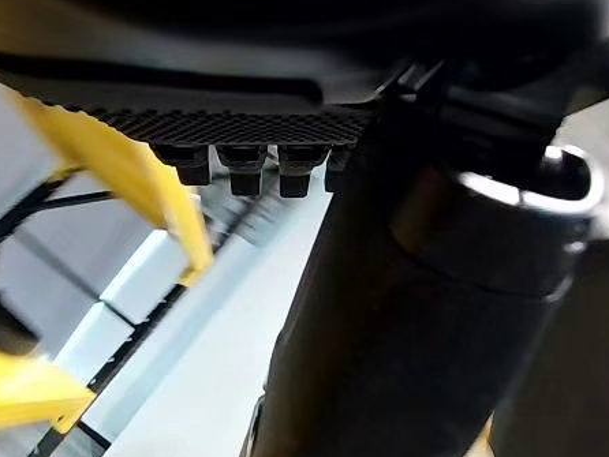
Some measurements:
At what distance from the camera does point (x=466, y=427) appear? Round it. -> 3 inches
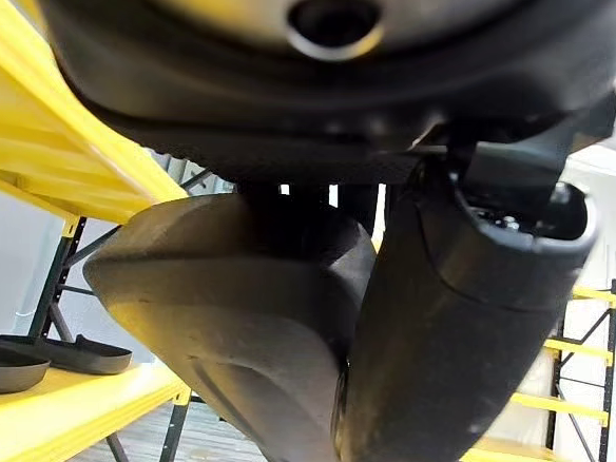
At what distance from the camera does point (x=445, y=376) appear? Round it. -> 3 inches
